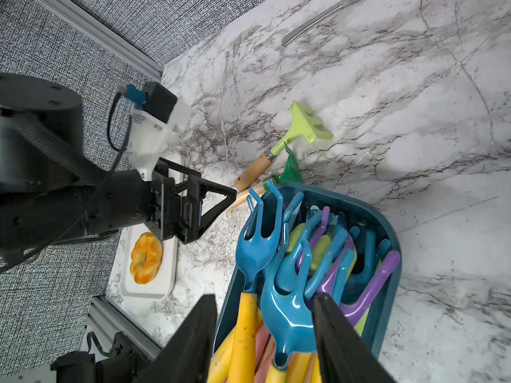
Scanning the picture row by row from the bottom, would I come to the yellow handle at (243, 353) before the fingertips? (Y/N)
Y
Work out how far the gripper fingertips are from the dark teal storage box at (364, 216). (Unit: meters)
Around 0.16 meters
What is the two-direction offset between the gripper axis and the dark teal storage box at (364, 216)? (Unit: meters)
0.10 meters right; 0.04 meters down
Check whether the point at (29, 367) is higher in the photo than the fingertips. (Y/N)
N
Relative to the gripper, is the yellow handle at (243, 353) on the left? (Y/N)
Y
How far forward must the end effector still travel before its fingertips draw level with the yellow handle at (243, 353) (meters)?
Around 0.05 meters
